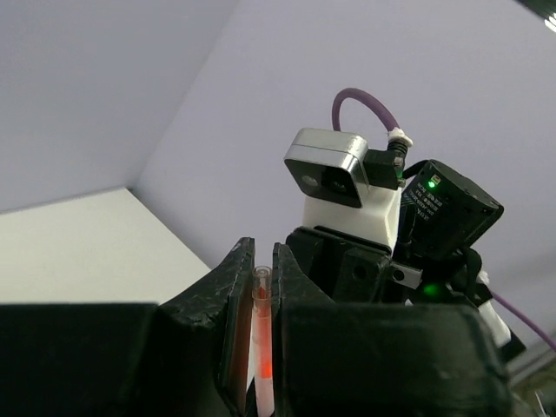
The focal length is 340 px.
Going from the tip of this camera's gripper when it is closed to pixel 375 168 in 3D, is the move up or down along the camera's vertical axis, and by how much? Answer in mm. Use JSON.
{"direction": "up", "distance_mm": 39}

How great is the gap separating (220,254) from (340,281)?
31.60 inches

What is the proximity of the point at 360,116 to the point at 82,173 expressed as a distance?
64.2 centimetres

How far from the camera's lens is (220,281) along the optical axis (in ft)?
0.32

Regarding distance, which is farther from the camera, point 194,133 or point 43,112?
point 194,133

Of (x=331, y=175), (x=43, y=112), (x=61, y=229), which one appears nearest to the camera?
(x=331, y=175)

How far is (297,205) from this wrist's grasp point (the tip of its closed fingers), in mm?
702

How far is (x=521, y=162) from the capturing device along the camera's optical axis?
66.4cm

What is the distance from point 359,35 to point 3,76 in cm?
63.9

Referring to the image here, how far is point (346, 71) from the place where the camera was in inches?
29.24

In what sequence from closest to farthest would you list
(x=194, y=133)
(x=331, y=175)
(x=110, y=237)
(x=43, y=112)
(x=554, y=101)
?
(x=331, y=175) → (x=43, y=112) → (x=554, y=101) → (x=110, y=237) → (x=194, y=133)

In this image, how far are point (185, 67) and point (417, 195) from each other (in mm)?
732

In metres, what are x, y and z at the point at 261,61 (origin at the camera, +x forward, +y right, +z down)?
(0.802, -0.038, -0.355)

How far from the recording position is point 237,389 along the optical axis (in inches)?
2.94

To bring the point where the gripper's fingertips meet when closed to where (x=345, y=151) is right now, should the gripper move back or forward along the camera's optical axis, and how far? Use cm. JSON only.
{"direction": "forward", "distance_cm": 2.4}

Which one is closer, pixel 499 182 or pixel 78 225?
pixel 499 182

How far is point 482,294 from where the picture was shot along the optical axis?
0.984 feet

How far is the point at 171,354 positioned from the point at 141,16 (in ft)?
2.34

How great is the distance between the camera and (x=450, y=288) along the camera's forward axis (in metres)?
0.28

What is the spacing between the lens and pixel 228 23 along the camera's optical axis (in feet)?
2.65

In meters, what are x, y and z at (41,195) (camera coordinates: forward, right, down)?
(0.719, -0.505, -0.033)

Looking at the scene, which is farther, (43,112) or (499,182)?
(499,182)

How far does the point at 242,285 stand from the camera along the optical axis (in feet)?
0.31

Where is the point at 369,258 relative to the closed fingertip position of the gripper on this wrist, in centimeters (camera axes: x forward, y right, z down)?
(2.6, 5.3, 0.7)

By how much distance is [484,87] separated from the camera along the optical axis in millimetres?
660

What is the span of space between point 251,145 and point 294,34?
27.2 cm

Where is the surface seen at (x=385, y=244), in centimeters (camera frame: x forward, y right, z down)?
(19.4, 6.1, 1.9)
